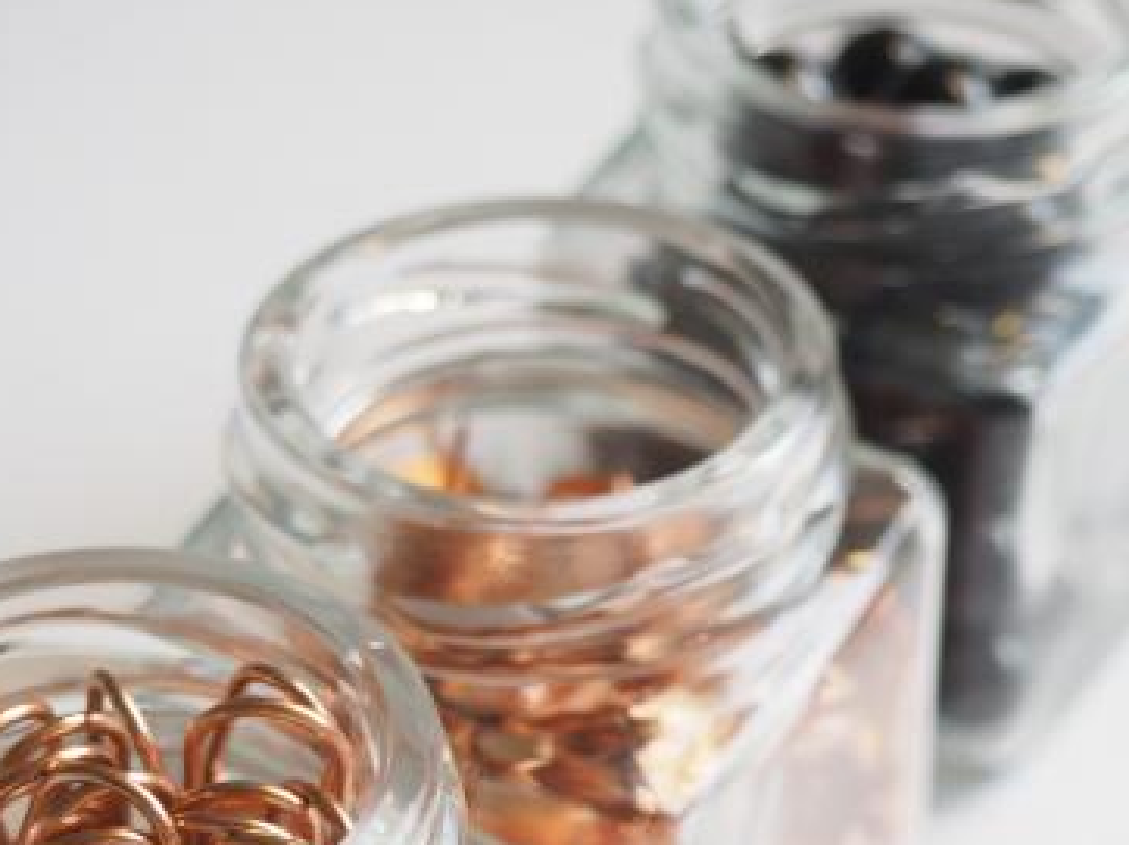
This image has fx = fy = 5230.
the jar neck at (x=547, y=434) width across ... 0.042 metres
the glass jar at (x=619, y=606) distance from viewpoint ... 0.346 metres
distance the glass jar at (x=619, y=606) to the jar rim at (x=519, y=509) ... 0.010 metres
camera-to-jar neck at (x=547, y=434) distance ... 0.384 metres
